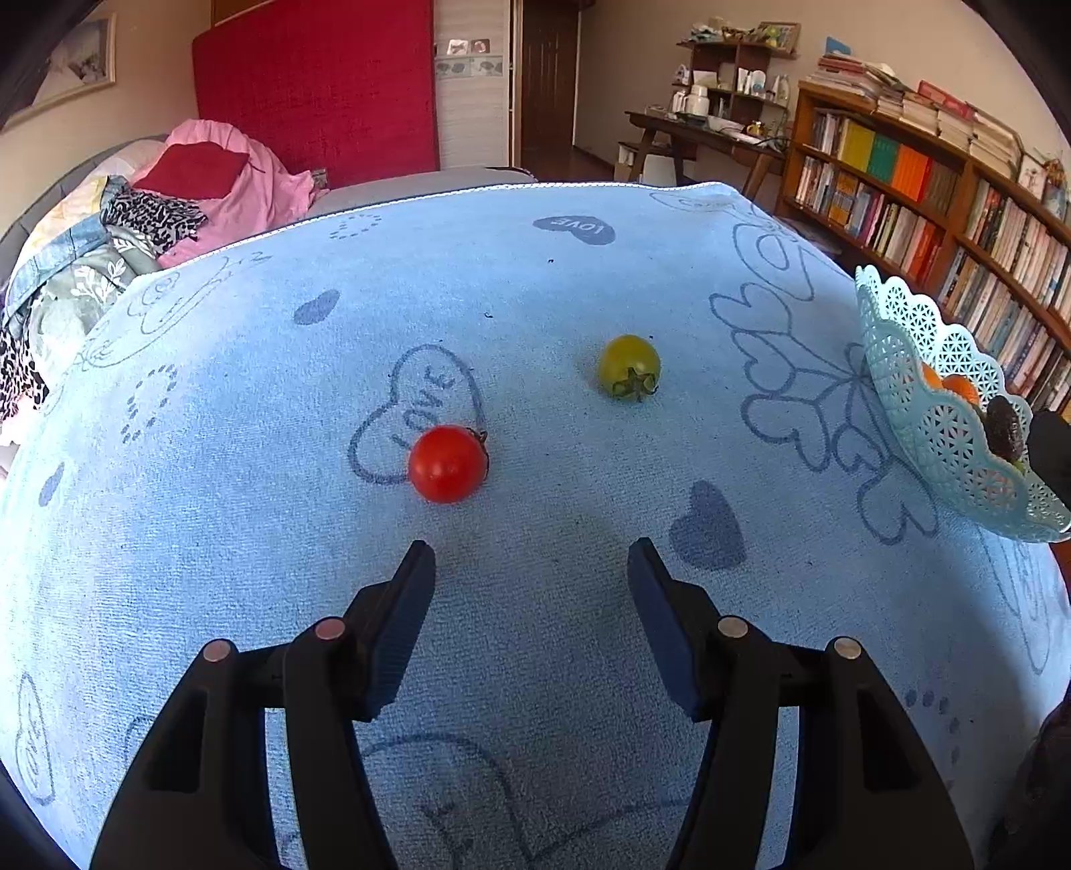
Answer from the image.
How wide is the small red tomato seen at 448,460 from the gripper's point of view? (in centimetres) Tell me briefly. Something like 2.7 cm.
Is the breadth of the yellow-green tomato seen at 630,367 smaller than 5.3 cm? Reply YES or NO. YES
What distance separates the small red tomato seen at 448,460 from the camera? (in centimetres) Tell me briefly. About 13.4 cm from the camera.
